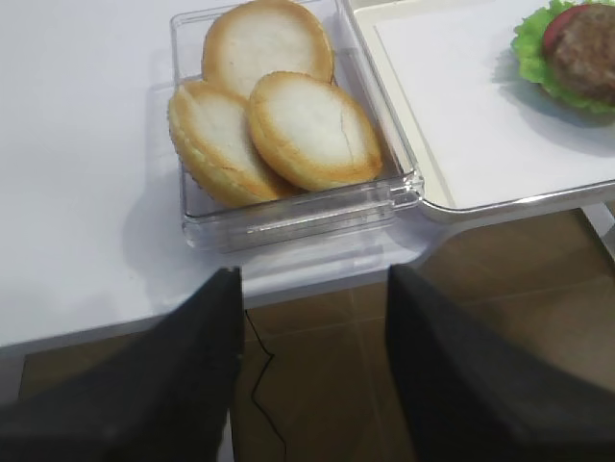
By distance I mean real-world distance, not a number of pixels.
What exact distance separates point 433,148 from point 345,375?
79.4 centimetres

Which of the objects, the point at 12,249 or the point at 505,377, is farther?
the point at 12,249

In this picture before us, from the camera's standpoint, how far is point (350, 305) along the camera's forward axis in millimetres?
1099

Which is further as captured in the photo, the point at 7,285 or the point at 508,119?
the point at 508,119

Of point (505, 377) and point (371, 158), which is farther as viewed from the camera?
point (371, 158)

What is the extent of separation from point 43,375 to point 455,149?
1061mm

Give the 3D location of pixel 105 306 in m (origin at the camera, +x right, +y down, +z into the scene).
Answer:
(-0.121, 0.058, 0.282)

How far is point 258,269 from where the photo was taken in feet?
0.943

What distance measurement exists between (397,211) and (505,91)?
6.05 inches

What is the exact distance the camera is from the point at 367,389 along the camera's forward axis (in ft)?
3.292

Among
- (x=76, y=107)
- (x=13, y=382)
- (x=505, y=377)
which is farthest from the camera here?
(x=13, y=382)

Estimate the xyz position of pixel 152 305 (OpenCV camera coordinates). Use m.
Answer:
(-0.093, 0.057, 0.281)

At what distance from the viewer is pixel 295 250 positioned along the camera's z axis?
0.294 m

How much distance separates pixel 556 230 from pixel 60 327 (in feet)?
3.887

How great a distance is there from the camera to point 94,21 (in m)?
0.441

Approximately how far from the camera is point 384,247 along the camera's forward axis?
0.965 ft

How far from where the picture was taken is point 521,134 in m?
0.339

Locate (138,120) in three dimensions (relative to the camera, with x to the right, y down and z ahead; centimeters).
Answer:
(-13.2, -6.9, 36.8)

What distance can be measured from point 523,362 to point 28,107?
16.34 inches

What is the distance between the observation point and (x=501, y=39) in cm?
39.8

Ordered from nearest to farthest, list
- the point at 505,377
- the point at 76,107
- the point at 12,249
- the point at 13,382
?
the point at 505,377, the point at 12,249, the point at 76,107, the point at 13,382

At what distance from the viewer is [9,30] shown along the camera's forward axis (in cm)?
43.8

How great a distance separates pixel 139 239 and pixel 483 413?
0.280 meters
